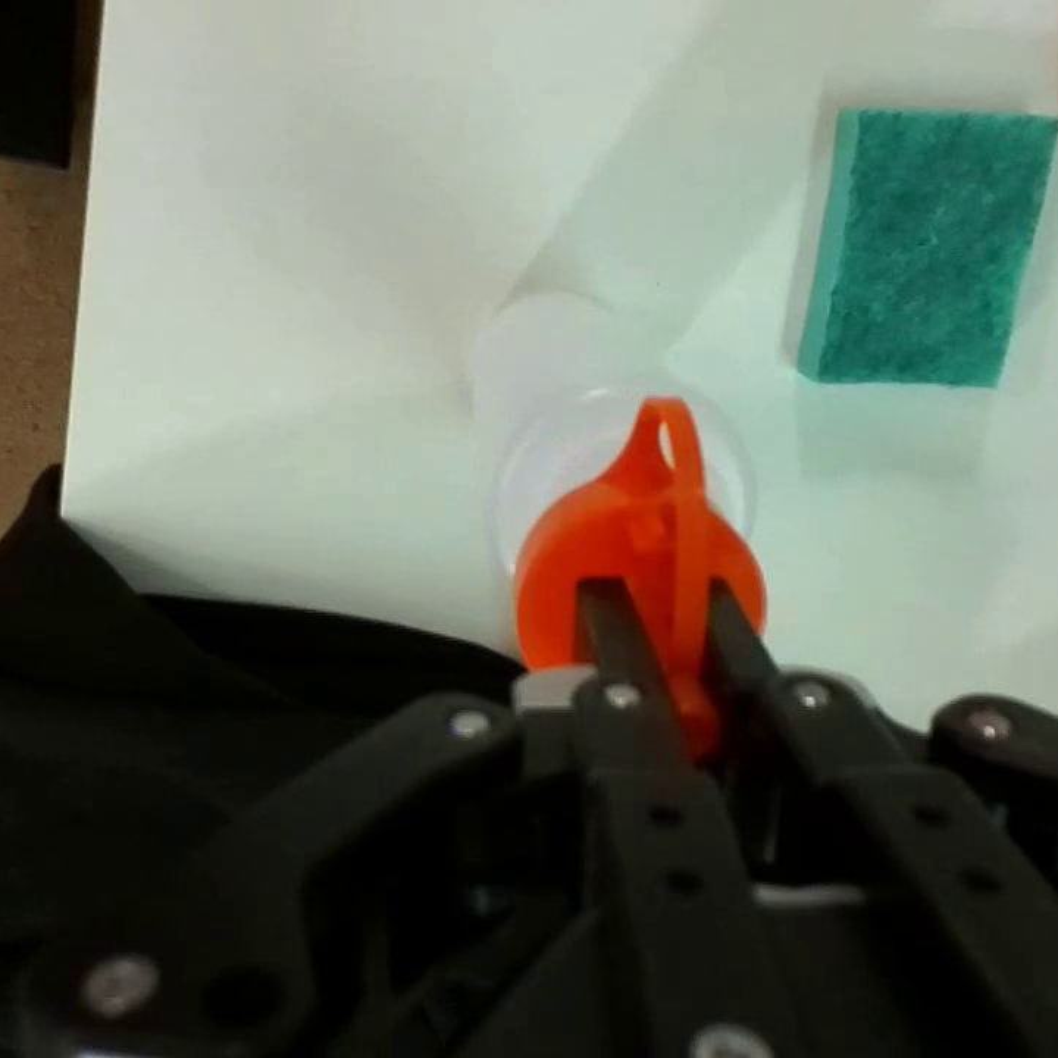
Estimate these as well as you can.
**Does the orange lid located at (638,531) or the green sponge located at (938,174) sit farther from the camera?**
green sponge

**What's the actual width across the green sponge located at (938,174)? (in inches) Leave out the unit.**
2.5

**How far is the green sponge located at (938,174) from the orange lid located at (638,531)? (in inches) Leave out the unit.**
8.8

